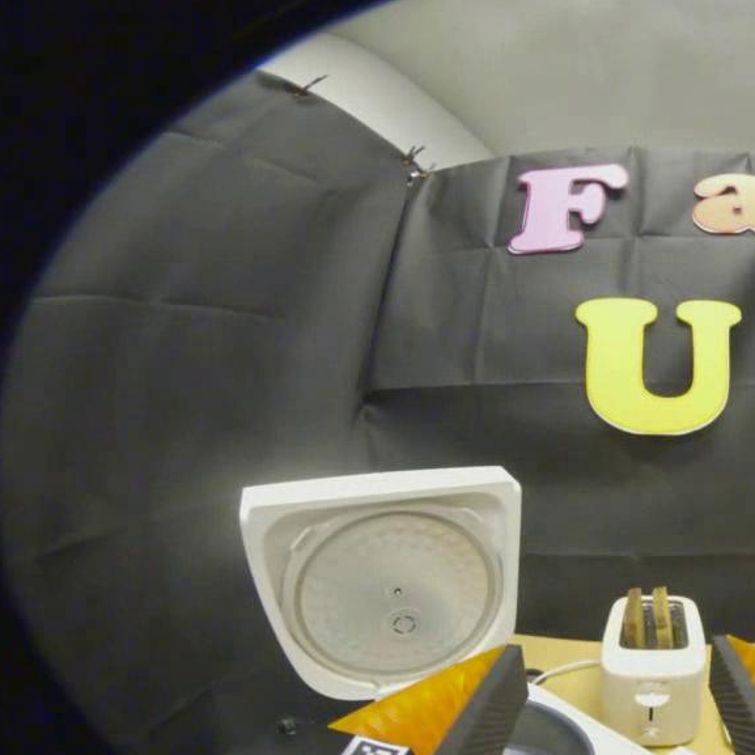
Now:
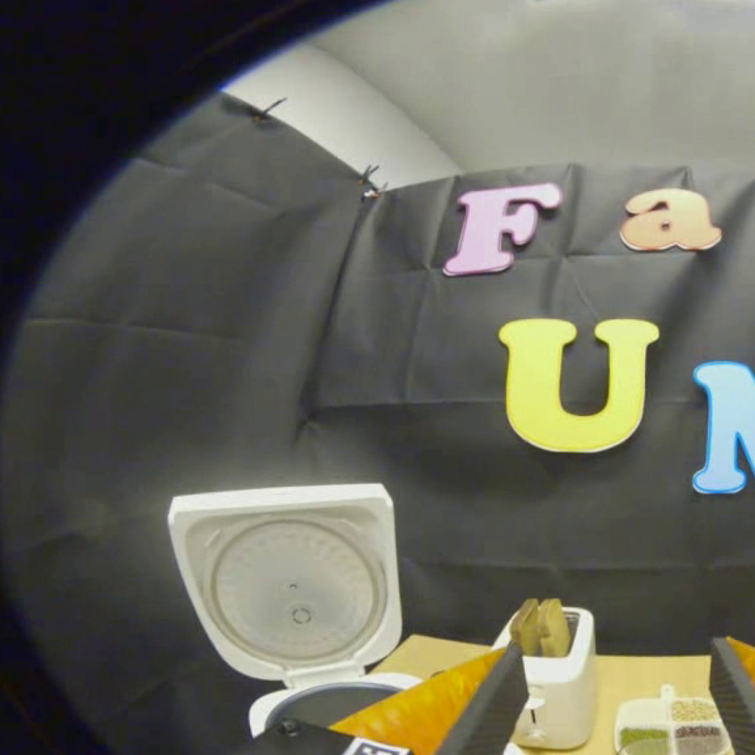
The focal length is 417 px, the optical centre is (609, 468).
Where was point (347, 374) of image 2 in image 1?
[408, 355]
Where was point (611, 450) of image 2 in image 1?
[696, 433]
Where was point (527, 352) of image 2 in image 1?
[607, 332]
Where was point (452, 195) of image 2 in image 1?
[509, 174]
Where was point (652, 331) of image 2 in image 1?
[734, 313]
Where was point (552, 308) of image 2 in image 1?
[629, 288]
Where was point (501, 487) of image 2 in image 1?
[582, 472]
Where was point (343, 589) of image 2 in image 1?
[455, 591]
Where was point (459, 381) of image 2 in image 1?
[533, 361]
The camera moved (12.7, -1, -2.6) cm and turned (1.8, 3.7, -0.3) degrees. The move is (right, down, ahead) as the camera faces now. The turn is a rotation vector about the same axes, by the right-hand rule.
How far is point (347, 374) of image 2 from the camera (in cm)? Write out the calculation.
In image 1: (408, 355)
Lens distortion: too large to triangulate
Depth ~ 90.7 cm
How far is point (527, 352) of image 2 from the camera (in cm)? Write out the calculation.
In image 1: (607, 332)
Lens distortion: too large to triangulate
Depth ~ 90.9 cm
